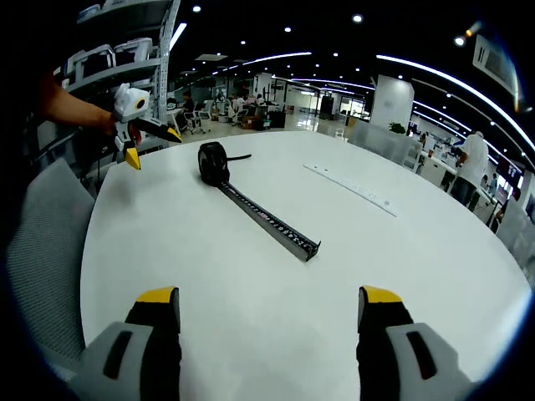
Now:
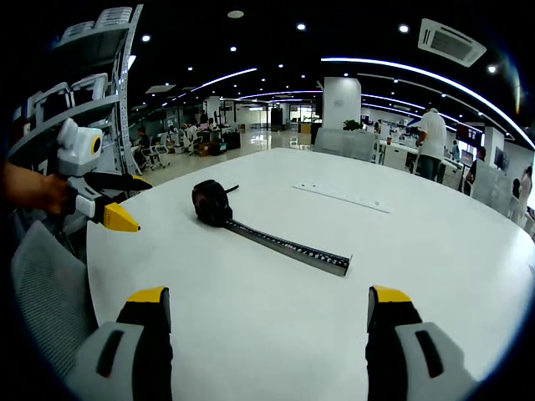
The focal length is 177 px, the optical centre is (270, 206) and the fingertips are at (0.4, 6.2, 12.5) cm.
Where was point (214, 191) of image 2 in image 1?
[214, 152]
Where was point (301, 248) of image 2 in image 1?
[274, 220]
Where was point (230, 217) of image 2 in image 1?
[226, 179]
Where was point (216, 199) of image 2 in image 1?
[214, 159]
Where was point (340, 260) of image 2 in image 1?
[307, 243]
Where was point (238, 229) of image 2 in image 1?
[228, 191]
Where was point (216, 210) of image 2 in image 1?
[213, 170]
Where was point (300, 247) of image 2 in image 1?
[274, 219]
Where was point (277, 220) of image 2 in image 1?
[275, 194]
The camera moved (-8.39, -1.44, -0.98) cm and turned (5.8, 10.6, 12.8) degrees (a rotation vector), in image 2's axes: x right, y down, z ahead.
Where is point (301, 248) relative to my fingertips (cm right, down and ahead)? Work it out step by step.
In image 1: (274, 220)
Lens distortion: small
With the camera's turn undone = (274, 220) rotated by (-5.8, -10.6, -12.8) degrees = (246, 241)
Parallax in x = 246 − 301 = -55 px
Pixels from centre = 246 − 270 = -24 px
Depth = (focal length × move right − pixels from centre × move ahead) / parallax = (177 × (-8.39) − (-24) × (-0.98)) / (-55) = (-1485.03 − 23.52) / (-55) = -1508.55 / (-55) = 27.4 cm
Right of the camera ≈ 4.9 cm
Down from the camera ≈ 6.8 cm
From the fingertips = (right, down, depth) − fingertips = (4.9, 6.8, 27.4) − (0.4, 6.2, 12.5) = (4.5, 0.6, 14.9) cm
If I closed now, would that point be between the fingertips? no
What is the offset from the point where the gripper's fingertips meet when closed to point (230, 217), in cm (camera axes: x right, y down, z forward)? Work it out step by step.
In image 1: (226, 179)
Lens distortion: small
With the camera's turn undone = (226, 179) rotated by (-5.8, -10.6, -12.8) degrees = (187, 211)
Parallax in x = 187 − 230 = -43 px
Pixels from centre = 187 − 270 = -83 px
Depth = (focal length × move right − pixels from centre × move ahead) / parallax = (177 × (-8.39) − (-83) × (-0.98)) / (-43) = (-1485.03 − 81.34) / (-43) = -1566.37 / (-43) = 36.4 cm
Right of the camera ≈ -8.5 cm
Down from the camera ≈ 2.4 cm
From the fingertips = (right, down, depth) − fingertips = (-8.5, 2.4, 36.4) − (0.4, 6.2, 12.5) = (-8.9, -3.8, 23.9) cm
If I closed now, would that point be between the fingertips? no
